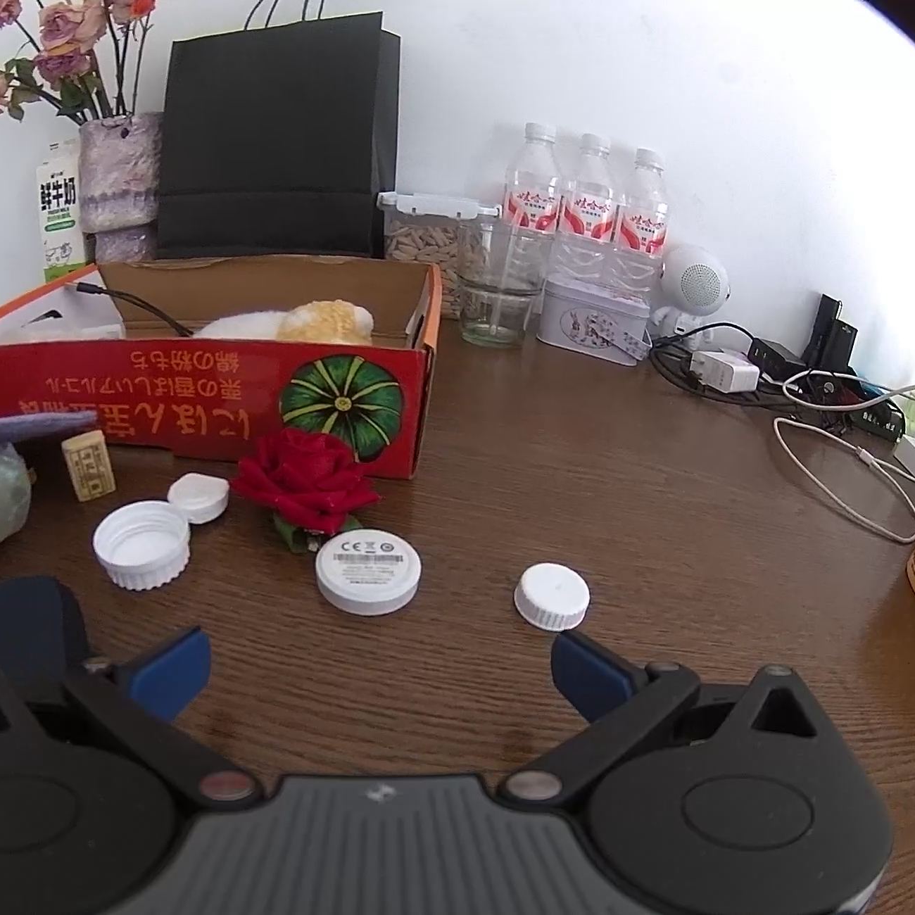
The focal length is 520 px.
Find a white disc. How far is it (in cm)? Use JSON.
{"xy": [367, 568], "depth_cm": 20.3}
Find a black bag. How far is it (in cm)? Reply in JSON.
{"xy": [276, 142], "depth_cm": 43.4}
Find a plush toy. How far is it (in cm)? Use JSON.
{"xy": [311, 321], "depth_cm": 29.2}
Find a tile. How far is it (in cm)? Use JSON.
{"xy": [87, 467], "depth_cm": 23.2}
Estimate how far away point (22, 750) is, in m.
0.053
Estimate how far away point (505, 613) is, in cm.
20.1
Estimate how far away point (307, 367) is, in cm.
23.3
